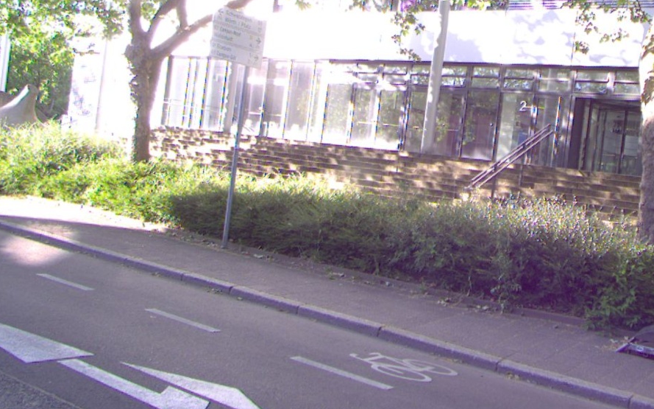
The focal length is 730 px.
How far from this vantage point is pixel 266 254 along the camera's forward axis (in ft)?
37.3

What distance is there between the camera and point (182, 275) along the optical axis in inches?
376

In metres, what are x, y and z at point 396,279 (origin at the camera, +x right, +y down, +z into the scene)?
(0.97, 0.98, 9.89)

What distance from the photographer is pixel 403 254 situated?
9.75m

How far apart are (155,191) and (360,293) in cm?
552

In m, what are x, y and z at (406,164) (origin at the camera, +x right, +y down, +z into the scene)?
(2.18, -1.03, 19.64)

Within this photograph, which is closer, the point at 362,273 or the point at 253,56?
the point at 362,273

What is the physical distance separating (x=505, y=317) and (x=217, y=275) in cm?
376

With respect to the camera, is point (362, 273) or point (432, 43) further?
point (432, 43)

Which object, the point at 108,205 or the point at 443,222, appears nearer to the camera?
the point at 443,222

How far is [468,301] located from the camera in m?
9.02

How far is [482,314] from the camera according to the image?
8500 mm

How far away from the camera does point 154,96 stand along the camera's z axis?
14.9m

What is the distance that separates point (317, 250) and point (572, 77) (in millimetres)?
13791

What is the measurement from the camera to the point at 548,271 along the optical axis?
845cm

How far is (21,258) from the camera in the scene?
978cm

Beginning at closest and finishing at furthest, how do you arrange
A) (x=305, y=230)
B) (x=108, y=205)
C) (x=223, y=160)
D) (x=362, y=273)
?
(x=362, y=273) → (x=305, y=230) → (x=108, y=205) → (x=223, y=160)

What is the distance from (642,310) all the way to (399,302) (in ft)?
9.37

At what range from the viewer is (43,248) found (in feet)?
35.8

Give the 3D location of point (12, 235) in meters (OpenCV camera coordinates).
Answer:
(-4.68, 0.45, 11.94)

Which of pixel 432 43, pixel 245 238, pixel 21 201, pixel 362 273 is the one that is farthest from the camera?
pixel 432 43

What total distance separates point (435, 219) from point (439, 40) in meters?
11.6

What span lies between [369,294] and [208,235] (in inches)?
162
